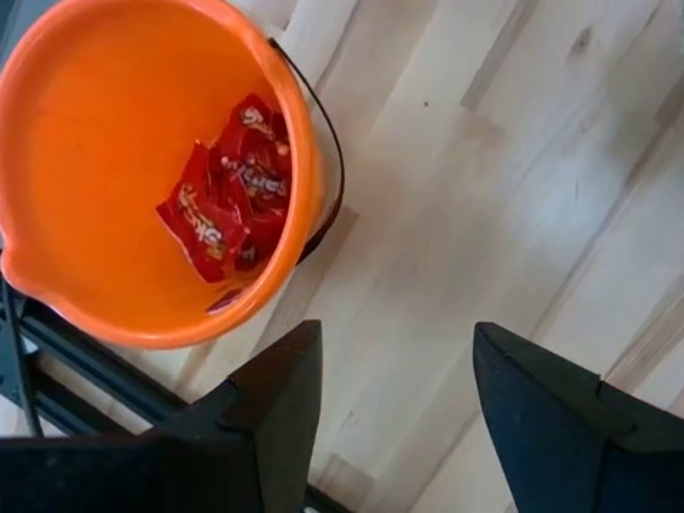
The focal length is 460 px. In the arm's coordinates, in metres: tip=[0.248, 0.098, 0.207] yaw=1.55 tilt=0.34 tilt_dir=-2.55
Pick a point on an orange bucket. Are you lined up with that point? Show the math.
Orange bucket: at (130, 71)
Where the gripper would land: (436, 267)
Error right in the picture ~ -0.160 m
Error up in the picture ~ 0.113 m
Picture right, in the arm's axes = (cos(yaw), sin(yaw)) = (cos(1.55), sin(1.55)) = (0.021, 1.000)
Picture up, in the arm's axes = (-sin(yaw), cos(yaw)) = (-1.000, 0.021)
Move = error right * picture right + error up * picture up = -0.160 * (0.021, 1.000) + 0.113 * (-1.000, 0.021) = (-0.116, -0.158) m
Goal = tip + move = (0.248, 0.098) + (-0.116, -0.158) = (0.132, -0.060) m
Length of the move = sqrt((-0.116)**2 + (-0.158)**2) = 0.196 m
Lined up (within 0.02 m)? 0.196 >= 0.02, so no
